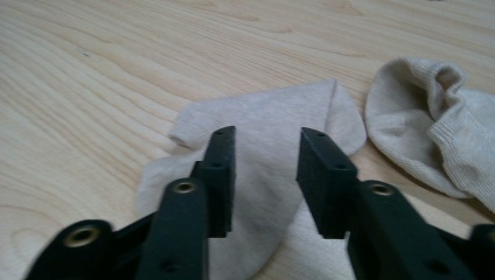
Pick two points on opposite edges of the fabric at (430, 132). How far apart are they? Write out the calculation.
True span ≈ 6.6 cm
Edges: (430, 61), (430, 184)
Span in the image = 184 - 61 = 123 px
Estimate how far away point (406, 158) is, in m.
0.137
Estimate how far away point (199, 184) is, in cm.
7.0
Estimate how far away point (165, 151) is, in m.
0.148
